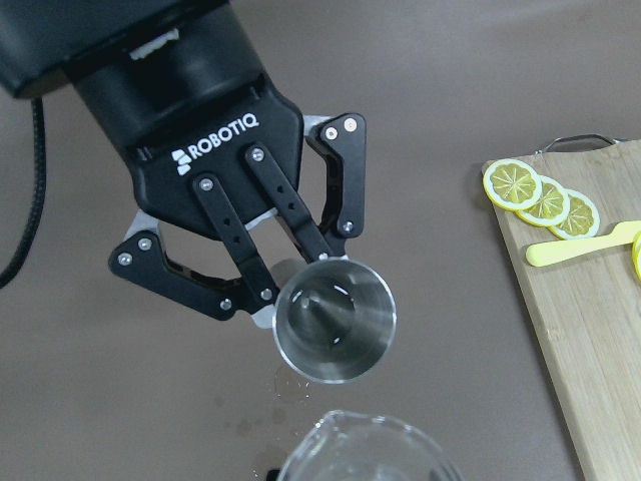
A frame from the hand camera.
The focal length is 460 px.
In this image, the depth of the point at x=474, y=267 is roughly 0.464m.
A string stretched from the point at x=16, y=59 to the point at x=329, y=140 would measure 0.137m.
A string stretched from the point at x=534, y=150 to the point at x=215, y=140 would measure 0.421m.
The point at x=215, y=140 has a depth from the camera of 0.210m.
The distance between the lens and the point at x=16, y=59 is 0.112m.
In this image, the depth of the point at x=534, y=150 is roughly 0.516m.
